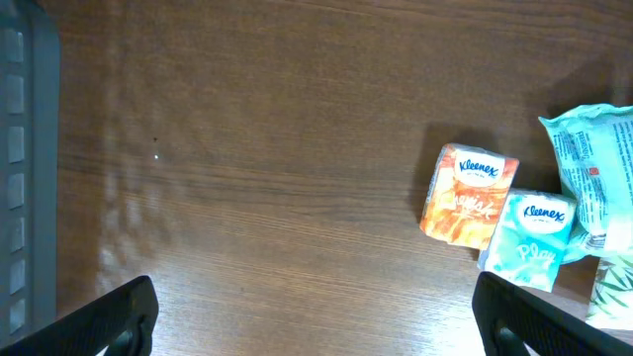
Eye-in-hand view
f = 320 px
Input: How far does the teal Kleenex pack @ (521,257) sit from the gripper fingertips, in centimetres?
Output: About 21.8 cm.
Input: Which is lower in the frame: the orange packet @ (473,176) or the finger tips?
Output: In the frame, the finger tips appear lower than the orange packet @ (473,176).
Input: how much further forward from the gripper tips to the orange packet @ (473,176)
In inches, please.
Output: 5.9 in more.
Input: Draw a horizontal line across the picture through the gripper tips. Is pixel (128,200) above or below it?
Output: Pixel (128,200) appears above the gripper tips in the picture.
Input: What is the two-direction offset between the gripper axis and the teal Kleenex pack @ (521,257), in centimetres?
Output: It's 15.7 cm right and 8.9 cm down.
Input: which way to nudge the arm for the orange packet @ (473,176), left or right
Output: Confirmed: right.
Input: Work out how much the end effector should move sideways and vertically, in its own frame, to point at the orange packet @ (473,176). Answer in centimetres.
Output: Shift 11.9 cm right and 3.3 cm down.
